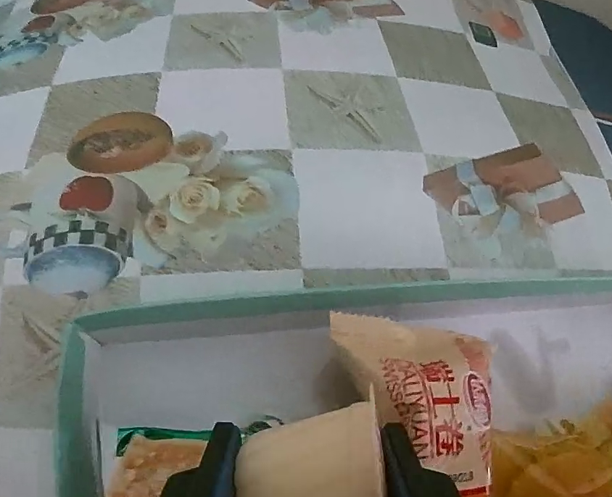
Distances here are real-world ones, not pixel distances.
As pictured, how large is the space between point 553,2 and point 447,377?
0.427 m

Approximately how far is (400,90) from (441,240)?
96 mm

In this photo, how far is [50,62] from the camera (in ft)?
0.728

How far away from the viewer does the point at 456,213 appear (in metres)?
0.204

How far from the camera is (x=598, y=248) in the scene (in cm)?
21.2

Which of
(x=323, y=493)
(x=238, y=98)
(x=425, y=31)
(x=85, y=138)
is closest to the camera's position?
(x=323, y=493)

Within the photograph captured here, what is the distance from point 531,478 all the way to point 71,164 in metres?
0.229

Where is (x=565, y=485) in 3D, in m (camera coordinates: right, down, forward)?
(0.084, 0.072, 0.109)

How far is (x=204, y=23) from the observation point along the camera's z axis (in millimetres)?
247

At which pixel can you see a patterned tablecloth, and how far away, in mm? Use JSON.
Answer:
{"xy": [233, 129], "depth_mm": 209}

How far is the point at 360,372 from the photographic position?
0.132 m

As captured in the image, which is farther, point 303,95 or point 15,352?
point 303,95

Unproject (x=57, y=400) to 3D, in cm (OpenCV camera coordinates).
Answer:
(-7.7, 4.4, 11.6)

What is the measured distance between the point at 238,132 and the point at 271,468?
15.6 cm

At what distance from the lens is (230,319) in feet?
0.495

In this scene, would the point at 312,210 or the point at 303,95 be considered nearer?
the point at 312,210

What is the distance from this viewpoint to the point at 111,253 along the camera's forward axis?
0.567 feet

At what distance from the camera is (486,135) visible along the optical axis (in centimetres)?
23.1
